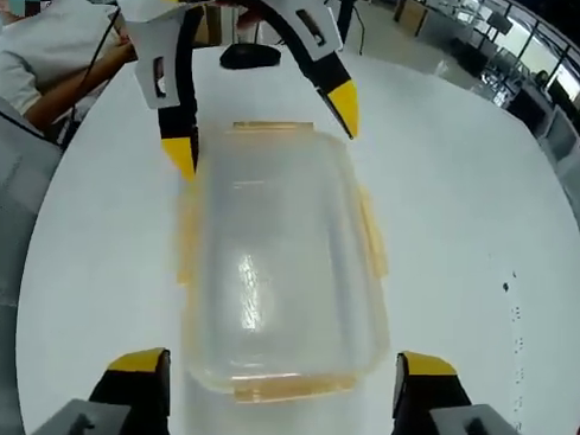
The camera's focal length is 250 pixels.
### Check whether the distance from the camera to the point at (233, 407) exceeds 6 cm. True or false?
True.

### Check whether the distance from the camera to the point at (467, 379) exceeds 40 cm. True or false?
False.

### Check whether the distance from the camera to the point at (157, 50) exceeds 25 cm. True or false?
False.

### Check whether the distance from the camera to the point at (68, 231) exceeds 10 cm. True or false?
True.

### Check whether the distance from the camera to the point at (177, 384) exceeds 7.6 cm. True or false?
True.

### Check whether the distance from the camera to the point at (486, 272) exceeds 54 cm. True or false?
False.

